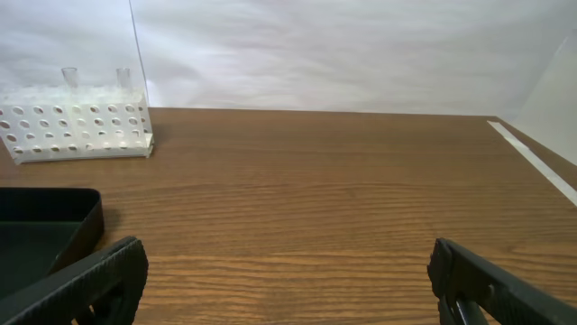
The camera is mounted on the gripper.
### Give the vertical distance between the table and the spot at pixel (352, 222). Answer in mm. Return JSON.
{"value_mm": 0}

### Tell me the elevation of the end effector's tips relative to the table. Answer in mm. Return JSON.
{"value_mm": 176}

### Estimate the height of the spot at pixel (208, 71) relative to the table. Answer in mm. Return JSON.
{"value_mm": 76}

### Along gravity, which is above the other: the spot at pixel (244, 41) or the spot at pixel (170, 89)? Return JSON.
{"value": "spot at pixel (244, 41)"}

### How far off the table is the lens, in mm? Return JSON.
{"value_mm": 254}

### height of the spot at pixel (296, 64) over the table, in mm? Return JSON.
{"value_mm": 97}

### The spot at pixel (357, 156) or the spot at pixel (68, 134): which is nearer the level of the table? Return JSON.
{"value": "spot at pixel (357, 156)"}

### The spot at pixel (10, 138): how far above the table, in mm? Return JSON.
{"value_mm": 38}

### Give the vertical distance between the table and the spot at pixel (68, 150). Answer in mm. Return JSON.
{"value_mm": 17}

